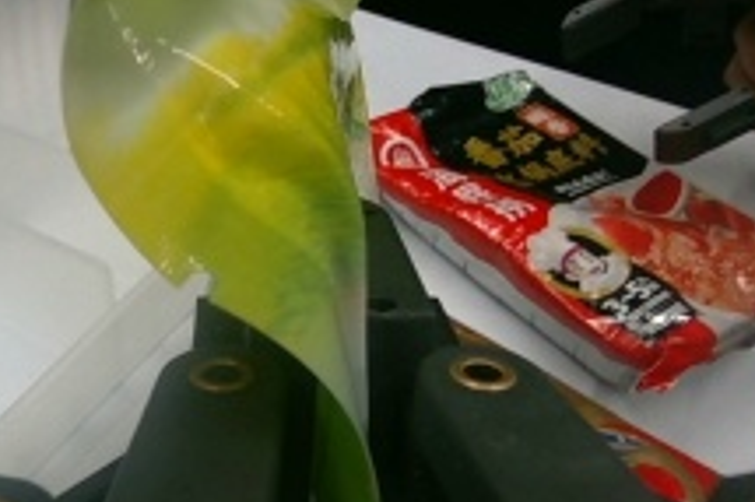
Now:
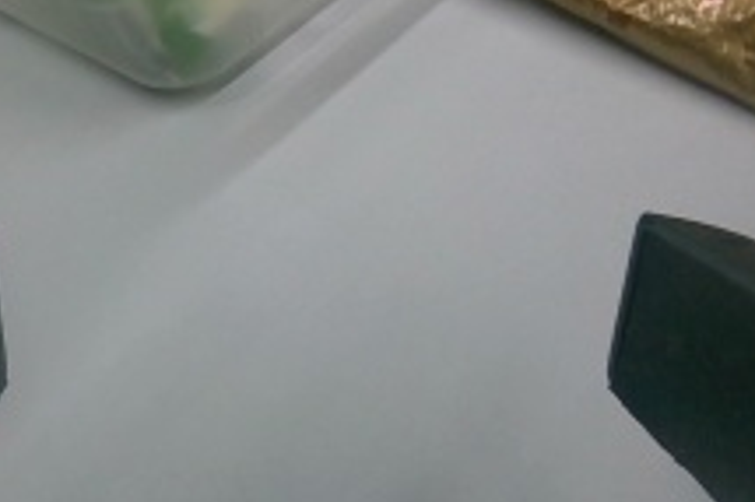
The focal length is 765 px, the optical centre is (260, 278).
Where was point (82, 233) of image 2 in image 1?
out of view
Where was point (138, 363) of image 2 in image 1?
out of view
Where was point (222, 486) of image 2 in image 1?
out of view
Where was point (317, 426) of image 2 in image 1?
out of view
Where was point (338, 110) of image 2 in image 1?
out of view
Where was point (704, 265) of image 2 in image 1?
on the gripper
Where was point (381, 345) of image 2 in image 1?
out of view
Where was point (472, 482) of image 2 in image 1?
out of view
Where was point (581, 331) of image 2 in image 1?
out of view
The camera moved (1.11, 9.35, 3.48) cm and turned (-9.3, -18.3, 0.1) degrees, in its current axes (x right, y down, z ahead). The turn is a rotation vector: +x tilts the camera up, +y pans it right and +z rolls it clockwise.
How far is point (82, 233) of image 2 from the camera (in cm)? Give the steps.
Match in image 1: out of view, so can't triangulate
Depth ≈ 21.1 cm
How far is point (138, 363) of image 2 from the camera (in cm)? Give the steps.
Match in image 1: out of view, so can't triangulate
Depth ≈ 18.1 cm
